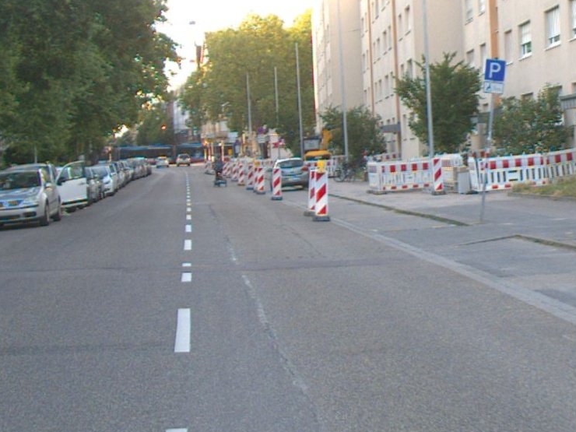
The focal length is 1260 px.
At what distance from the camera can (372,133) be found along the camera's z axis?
78.3 meters

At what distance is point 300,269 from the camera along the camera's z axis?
17.8 m

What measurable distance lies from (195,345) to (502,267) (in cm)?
672

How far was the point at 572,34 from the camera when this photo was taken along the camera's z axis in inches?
1662

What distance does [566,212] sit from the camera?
26.9 metres

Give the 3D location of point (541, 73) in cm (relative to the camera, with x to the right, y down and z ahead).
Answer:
(968, -521, 4737)

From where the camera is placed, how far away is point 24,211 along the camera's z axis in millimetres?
32843

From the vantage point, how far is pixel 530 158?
39106mm

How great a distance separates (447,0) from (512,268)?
167ft

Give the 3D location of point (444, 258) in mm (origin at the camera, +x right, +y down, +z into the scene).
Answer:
(2322, 613, 18675)

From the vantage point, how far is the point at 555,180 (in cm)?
3885

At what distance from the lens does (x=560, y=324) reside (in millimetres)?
11100

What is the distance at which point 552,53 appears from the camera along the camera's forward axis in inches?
1780

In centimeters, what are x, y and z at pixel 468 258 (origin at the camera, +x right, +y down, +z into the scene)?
(264, 61, 1829)
